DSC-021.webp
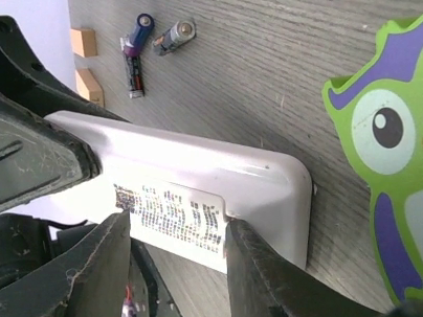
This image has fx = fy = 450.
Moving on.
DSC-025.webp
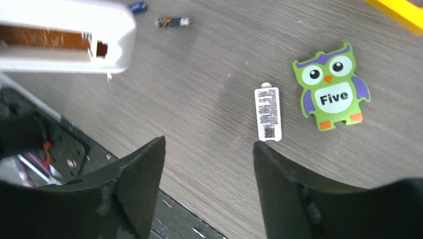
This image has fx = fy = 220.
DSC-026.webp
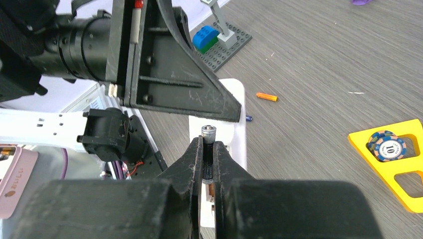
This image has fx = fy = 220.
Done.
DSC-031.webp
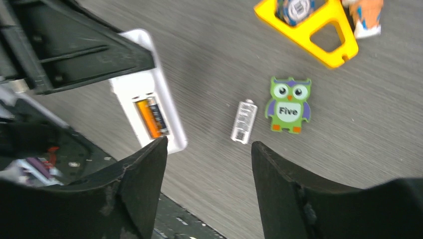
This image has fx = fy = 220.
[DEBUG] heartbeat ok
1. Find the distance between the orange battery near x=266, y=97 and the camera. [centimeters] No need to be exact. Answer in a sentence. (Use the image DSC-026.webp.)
Its depth is about 44 cm.
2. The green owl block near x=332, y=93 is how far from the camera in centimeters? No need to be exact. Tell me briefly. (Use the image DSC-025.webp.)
19 cm from the camera.
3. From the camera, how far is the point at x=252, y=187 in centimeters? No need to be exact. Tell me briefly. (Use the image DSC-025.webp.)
Looks like 25 cm.
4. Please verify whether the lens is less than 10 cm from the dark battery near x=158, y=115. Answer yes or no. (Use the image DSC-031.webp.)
No.
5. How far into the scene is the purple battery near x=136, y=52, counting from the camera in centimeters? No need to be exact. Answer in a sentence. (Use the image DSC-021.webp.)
It's roughly 30 cm from the lens.
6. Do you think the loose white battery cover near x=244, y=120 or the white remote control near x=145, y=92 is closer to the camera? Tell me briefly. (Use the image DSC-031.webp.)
Going with the white remote control.
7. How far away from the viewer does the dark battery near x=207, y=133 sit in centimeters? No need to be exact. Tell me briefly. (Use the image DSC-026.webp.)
Depth: 14 cm.
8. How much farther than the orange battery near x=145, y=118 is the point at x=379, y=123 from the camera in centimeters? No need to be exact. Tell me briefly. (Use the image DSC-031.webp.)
Around 4 cm, I think.
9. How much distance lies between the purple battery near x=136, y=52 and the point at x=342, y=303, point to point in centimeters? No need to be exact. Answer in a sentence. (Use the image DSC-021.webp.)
That's roughly 25 cm.
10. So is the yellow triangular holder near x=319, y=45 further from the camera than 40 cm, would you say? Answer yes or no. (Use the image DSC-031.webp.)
No.
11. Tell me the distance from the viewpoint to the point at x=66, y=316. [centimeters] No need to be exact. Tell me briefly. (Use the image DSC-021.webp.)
Around 7 cm.
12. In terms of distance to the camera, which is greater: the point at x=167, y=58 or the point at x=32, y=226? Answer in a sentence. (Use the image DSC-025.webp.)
I think the point at x=167, y=58.
